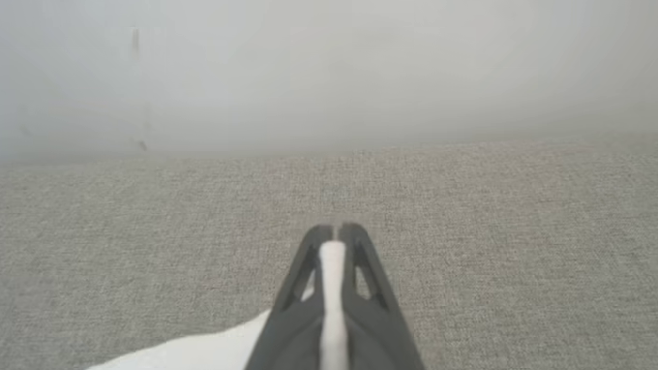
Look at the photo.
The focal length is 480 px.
Operator: Is it the point at (322, 200) or the point at (540, 270) that's farther from the camera? Use a full sentence.
Robot: Of the pair the point at (322, 200) and the point at (540, 270), the one farther out is the point at (322, 200).
Operator: Is it the point at (650, 329) or the point at (601, 154) that's farther from the camera? Use a full sentence.
Robot: Of the pair the point at (650, 329) and the point at (601, 154), the one farther out is the point at (601, 154).
Operator: Is it the point at (282, 252) or the point at (87, 74) that's farther from the camera? Use a full sentence.
Robot: Of the pair the point at (282, 252) and the point at (87, 74), the one farther out is the point at (87, 74).
Operator: Using depth, how far is the point at (540, 270) from the point at (322, 200)? Use a full sentence.
Robot: Going straight from the point at (540, 270) to the point at (322, 200) covers 88 mm.
Operator: So is the point at (293, 199) further from the camera than 300 mm, would you say? Yes or no?
Robot: no
